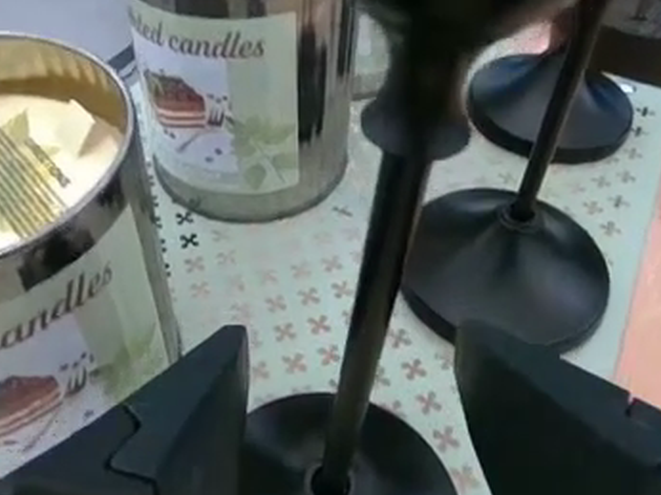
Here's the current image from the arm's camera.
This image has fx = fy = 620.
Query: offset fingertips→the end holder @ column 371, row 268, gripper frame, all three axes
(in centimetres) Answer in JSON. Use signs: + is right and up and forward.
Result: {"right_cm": 0.1, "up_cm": 2.2, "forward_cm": -1.8}
